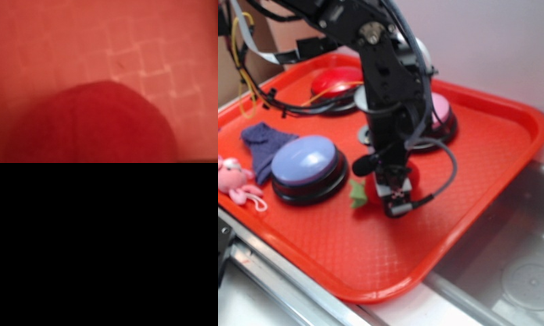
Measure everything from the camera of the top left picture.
What's the range from the camera to pixel x=216, y=65? -> Close to 3.4 inches.
Estimate the camera's range to pixel x=185, y=7. -> Roughly 3.4 inches from the viewpoint.
How far away does pixel x=192, y=137 sit from the point where this was shot? -> The camera is 3.3 inches from pixel x=192, y=137.
